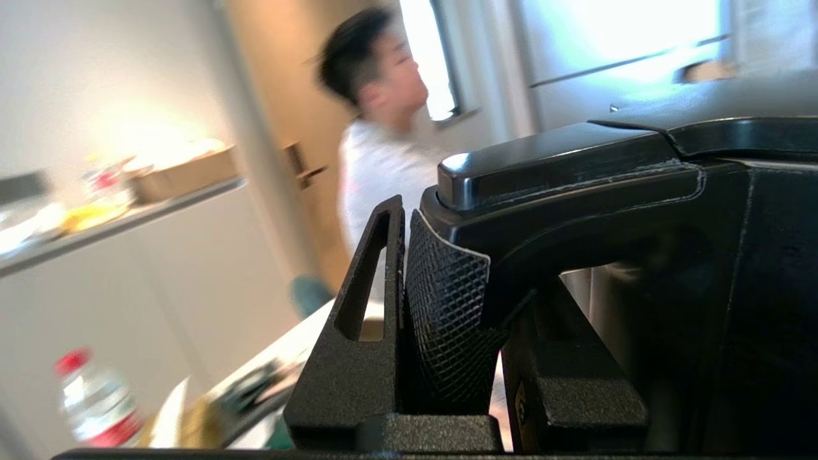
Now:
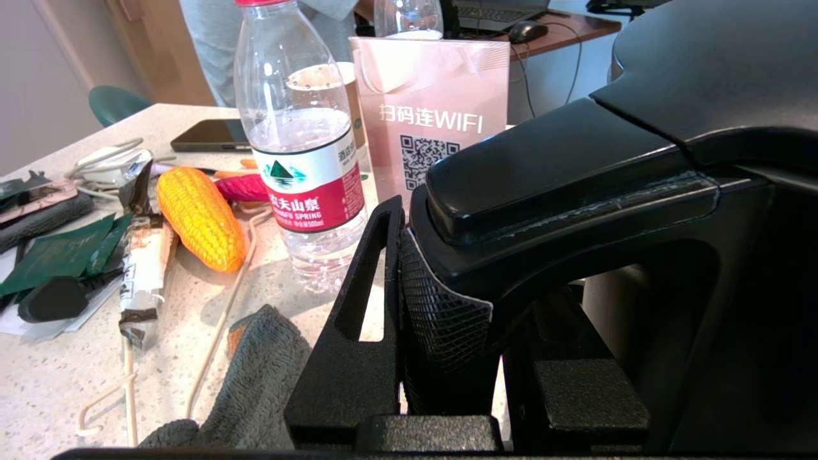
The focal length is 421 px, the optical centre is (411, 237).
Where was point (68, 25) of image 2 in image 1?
[270, 221]
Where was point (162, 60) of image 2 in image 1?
[326, 234]
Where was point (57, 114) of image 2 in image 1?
[257, 284]
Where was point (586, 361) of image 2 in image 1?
on the gripper
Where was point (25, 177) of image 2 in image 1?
[264, 365]
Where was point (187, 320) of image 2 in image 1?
out of view
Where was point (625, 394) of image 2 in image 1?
on the gripper
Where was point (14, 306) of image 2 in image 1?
out of view
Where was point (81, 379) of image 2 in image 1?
out of view
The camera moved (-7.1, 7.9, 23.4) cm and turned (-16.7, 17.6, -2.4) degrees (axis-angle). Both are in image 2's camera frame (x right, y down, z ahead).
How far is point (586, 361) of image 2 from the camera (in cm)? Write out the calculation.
Match in image 1: it moves with the camera, so can't triangulate
Estimated depth ≈ 8.1 cm
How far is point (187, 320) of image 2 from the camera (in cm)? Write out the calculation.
Match in image 1: out of view, so can't triangulate
Estimated depth ≈ 30.1 cm
